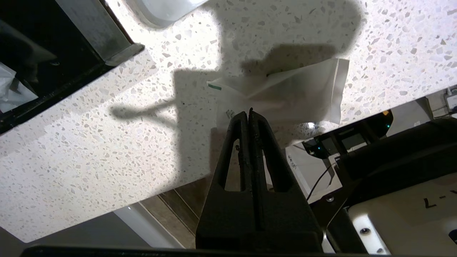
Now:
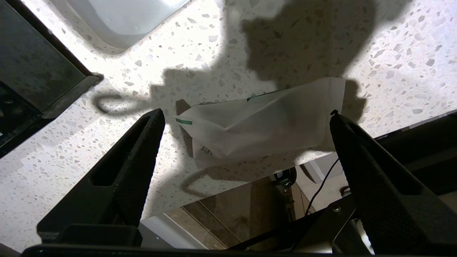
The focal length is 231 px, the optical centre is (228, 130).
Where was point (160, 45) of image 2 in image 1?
[199, 22]
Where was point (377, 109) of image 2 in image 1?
[372, 89]
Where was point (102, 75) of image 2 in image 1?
[143, 46]
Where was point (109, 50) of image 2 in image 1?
[151, 25]
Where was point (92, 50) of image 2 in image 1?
[139, 23]
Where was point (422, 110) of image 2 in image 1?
[407, 92]
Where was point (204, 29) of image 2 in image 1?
[238, 11]
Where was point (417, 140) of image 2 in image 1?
[399, 141]
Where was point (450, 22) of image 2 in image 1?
[428, 19]
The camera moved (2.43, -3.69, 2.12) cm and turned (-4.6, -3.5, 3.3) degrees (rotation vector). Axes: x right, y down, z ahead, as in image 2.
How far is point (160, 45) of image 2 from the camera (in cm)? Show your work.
Match in image 1: (199, 22)
Lens distortion: small
Without the rotation = (199, 22) rotated by (4.6, 3.5, -3.3) degrees = (205, 1)
Parallax in x = 205 - 160 = 45 px
Pixels from centre = 205 - 228 = -23 px
Depth = (focal length · move right - pixels from centre · move ahead) / parallax = (231 · 2.43 - (-23) · 2.12) / 45 = (561.33 - (-48.76)) / 45 = 610.09 / 45 = 13.6 cm
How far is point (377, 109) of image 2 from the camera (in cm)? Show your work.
Match in image 1: (372, 89)
Lens distortion: small
Without the rotation = (372, 89) rotated by (4.6, 3.5, -3.3) degrees = (392, 58)
Parallax in y = 58 - 109 = -51 px
Pixels from centre = 58 - 130 = -72 px
Depth = (focal length · move down - pixels from centre · move ahead) / parallax = (231 · (-3.69) - (-72) · 2.12) / (-51) = (-852.39 - (-152.64)) / (-51) = -699.75 / (-51) = 13.7 cm
